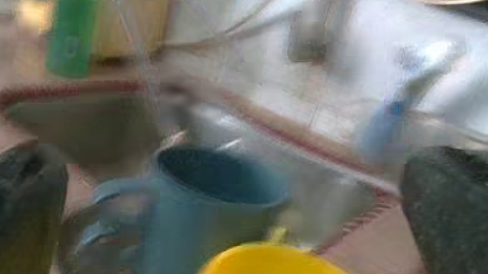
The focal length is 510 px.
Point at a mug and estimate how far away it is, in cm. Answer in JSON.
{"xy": [193, 218], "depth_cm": 27.5}
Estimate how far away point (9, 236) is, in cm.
6.9
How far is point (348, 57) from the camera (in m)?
0.721
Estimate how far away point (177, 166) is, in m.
0.327
